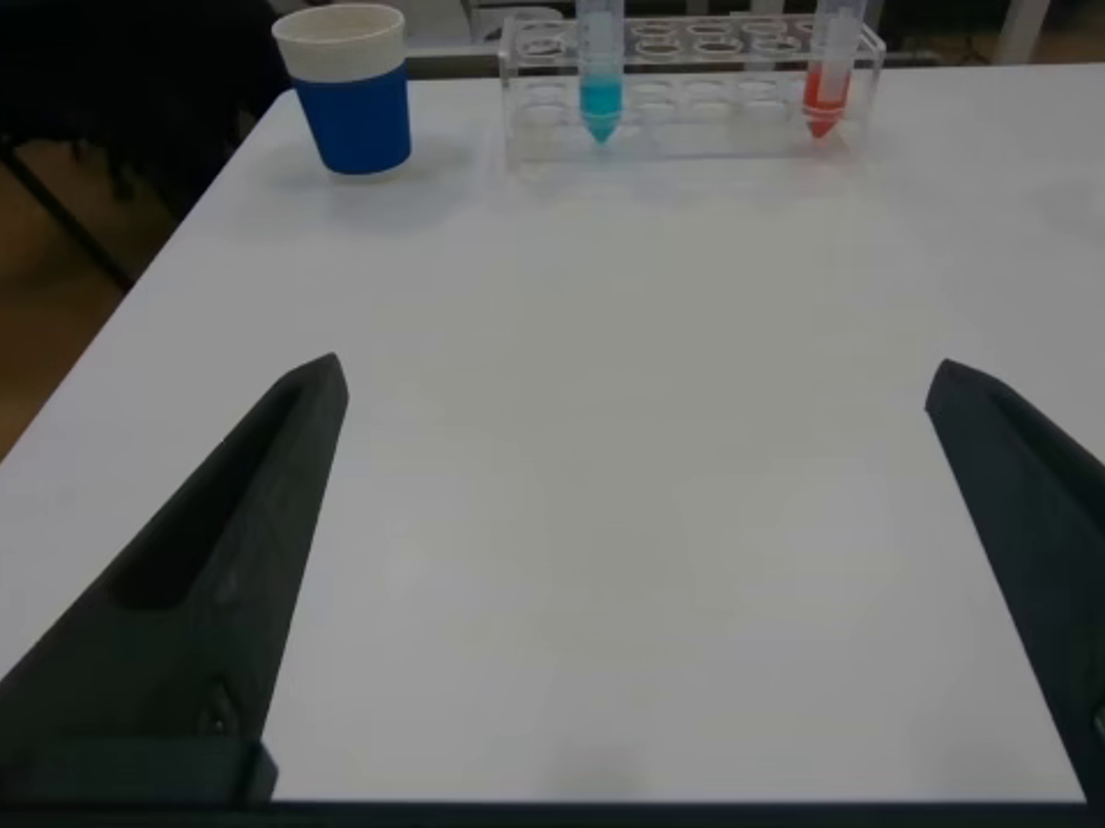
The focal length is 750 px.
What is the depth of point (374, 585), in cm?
26.2
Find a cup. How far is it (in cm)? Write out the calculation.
Position in the image: (339, 42)
Edges: (299, 92), (407, 86)
Span in pixels = √((407 − 299)² + (92 − 86)²) = 108 px
Real span ≈ 6.4 cm
Distance = focal length × real span / span in pixels = 750 × 6.4 / 108 = 44.4 cm
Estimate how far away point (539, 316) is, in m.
0.376
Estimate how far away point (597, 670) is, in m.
0.238
